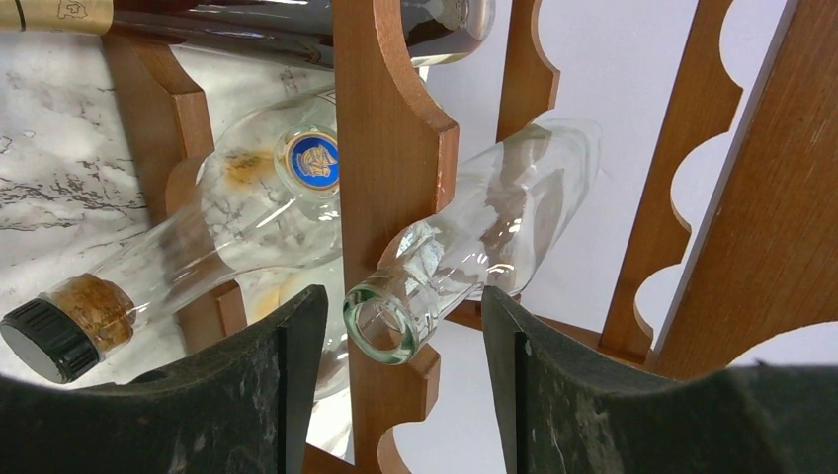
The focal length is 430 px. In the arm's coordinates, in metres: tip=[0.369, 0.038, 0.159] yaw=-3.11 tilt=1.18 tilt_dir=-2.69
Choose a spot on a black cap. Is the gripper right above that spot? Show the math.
Black cap: at (44, 338)
Spot straight below the gripper: (406, 294)
Offset right in the picture ~ -0.067 m
Offset up in the picture ~ 0.003 m
Picture right, in the arm's axes = (cos(yaw), sin(yaw)) = (cos(-3.11), sin(-3.11)) = (-1.000, -0.032)
Picture up, in the arm's axes = (-sin(yaw), cos(yaw)) = (0.032, -1.000)
Move = offset right * picture right + offset up * picture up = -0.067 * (-1.000, -0.032) + 0.003 * (0.032, -1.000) = (0.067, -0.001) m
New position = tip + move = (0.369, 0.038) + (0.067, -0.001) = (0.436, 0.037) m
Distance to move = sqrt(0.067**2 + (-0.001)**2) = 0.067 m
Lined up (within 0.02 m)? 0.067 >= 0.02, so no
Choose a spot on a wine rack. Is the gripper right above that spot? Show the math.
Wine rack: at (393, 190)
Spot straight below the gripper: (406, 294)
Offset right in the picture ~ 0.004 m
Offset up in the picture ~ 0.037 m
Picture right, in the arm's axes = (cos(yaw), sin(yaw)) = (cos(-3.11), sin(-3.11)) = (-1.000, -0.032)
Picture up, in the arm's axes = (-sin(yaw), cos(yaw)) = (0.032, -1.000)
Move = offset right * picture right + offset up * picture up = 0.004 * (-1.000, -0.032) + 0.037 * (0.032, -1.000) = (-0.003, -0.037) m
New position = tip + move = (0.369, 0.038) + (-0.003, -0.037) = (0.366, 0.001) m
Distance to move = sqrt((-0.003)**2 + (-0.037)**2) = 0.037 m
Lined up (within 0.02 m)? 0.037 >= 0.02, so no
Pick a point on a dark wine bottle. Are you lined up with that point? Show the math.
Dark wine bottle: at (257, 29)
Spot straight below the gripper: (406, 294)
Offset right in the picture ~ 0.039 m (measured in the arm's xy plane; from this camera angle, the point appears left of the landing spot)
Offset up in the picture ~ 0.083 m
Picture right, in the arm's axes = (cos(yaw), sin(yaw)) = (cos(-3.11), sin(-3.11)) = (-1.000, -0.032)
Picture up, in the arm's axes = (-sin(yaw), cos(yaw)) = (0.032, -1.000)
Move = offset right * picture right + offset up * picture up = 0.039 * (-1.000, -0.032) + 0.083 * (0.032, -1.000) = (-0.036, -0.084) m
New position = tip + move = (0.369, 0.038) + (-0.036, -0.084) = (0.333, -0.046) m
Distance to move = sqrt((-0.036)**2 + (-0.084)**2) = 0.091 m
Lined up (within 0.02 m)? 0.091 >= 0.02, so no
